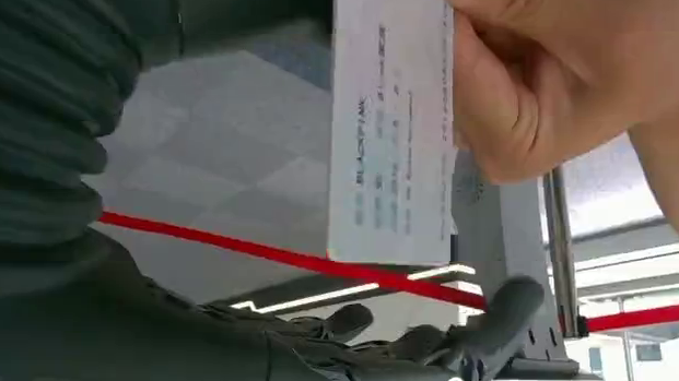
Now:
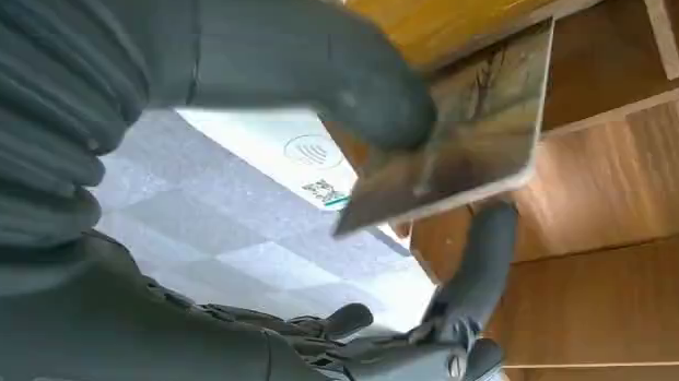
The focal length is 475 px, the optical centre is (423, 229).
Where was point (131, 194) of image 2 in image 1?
[158, 132]
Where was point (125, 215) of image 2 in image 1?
[160, 157]
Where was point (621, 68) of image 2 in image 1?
out of view
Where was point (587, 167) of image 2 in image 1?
out of view
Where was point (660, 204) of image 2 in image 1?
out of view
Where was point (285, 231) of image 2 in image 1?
[310, 142]
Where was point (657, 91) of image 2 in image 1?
out of view
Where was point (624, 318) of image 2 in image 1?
out of view
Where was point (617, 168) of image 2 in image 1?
out of view
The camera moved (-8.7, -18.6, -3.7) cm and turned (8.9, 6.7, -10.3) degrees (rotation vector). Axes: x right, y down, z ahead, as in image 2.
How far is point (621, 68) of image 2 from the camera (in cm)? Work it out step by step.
Match in image 1: out of view, so can't triangulate
Depth by eye: about 12.6 cm
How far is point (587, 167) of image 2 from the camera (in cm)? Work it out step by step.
Match in image 1: out of view, so can't triangulate
Depth by eye: about 19.0 cm
